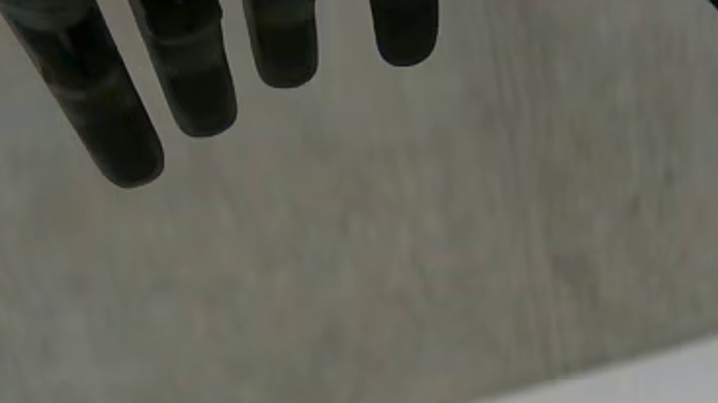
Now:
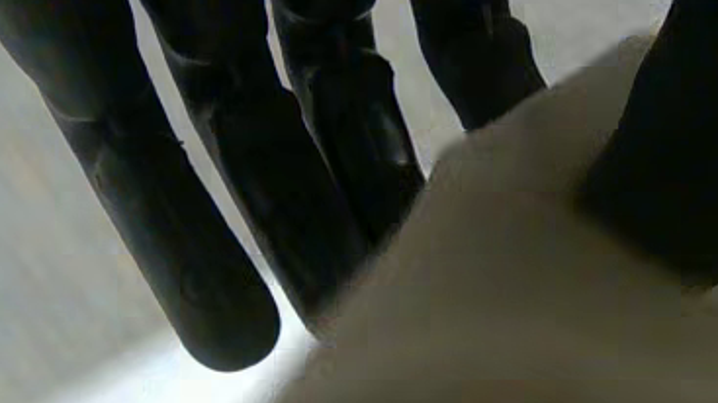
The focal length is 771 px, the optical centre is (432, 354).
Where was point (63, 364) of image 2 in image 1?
out of view
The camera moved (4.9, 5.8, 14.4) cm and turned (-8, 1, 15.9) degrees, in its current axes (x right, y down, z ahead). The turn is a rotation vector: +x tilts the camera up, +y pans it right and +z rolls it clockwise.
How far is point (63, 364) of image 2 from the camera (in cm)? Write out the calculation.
Match in image 1: out of view, so can't triangulate
Depth by eye ≈ 56.8 cm
